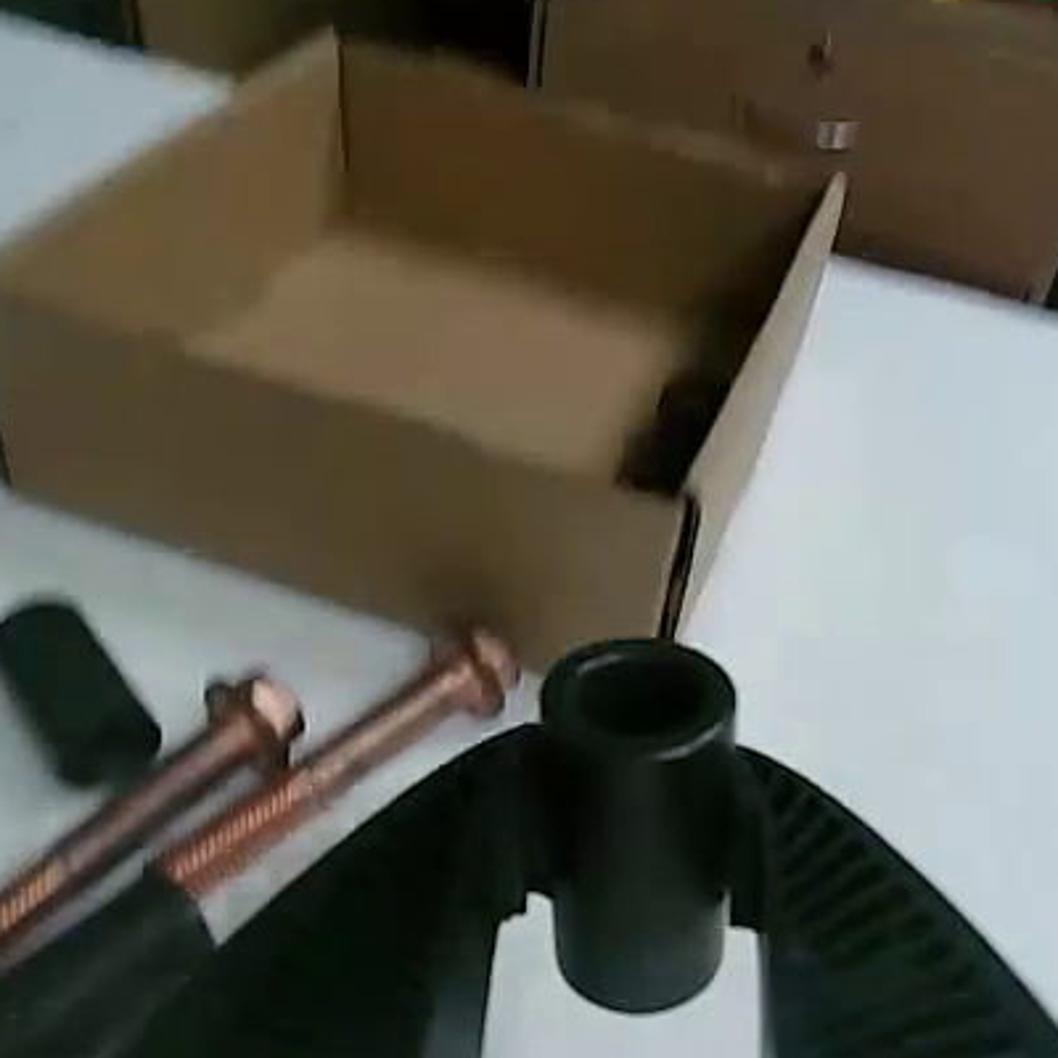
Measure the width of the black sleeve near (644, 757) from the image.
0.018 meters
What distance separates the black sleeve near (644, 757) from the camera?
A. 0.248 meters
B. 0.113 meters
B. 0.113 meters
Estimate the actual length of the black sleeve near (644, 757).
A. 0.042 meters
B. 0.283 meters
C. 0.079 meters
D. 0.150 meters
A. 0.042 meters
